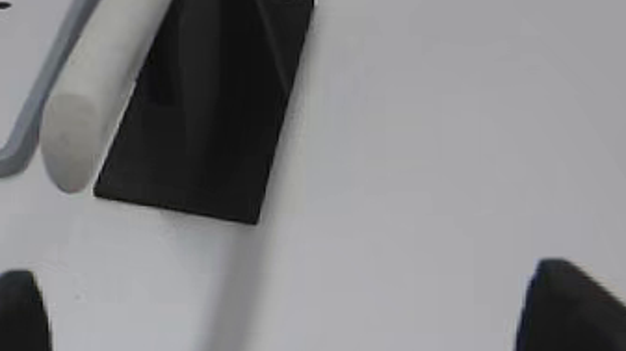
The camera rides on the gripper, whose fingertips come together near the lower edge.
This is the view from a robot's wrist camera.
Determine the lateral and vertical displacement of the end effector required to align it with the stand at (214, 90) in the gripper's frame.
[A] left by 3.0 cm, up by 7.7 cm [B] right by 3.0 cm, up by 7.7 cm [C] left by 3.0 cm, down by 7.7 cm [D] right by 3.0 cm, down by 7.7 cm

[C]

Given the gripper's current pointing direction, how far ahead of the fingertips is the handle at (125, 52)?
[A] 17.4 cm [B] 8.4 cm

[A]

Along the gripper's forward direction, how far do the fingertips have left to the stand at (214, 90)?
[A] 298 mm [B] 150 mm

[A]

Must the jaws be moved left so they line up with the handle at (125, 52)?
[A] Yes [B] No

[A]

